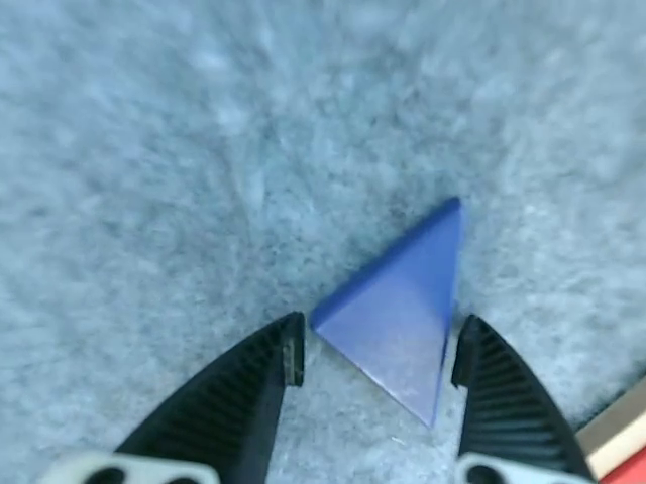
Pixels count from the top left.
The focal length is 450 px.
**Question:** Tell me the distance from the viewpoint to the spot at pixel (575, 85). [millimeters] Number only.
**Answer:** 95

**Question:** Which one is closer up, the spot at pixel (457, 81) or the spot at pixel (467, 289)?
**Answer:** spot at pixel (457, 81)

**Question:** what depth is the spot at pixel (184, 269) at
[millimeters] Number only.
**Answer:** 114

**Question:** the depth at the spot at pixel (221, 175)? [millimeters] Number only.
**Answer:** 103

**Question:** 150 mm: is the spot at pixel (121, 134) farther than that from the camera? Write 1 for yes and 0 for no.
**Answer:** 0

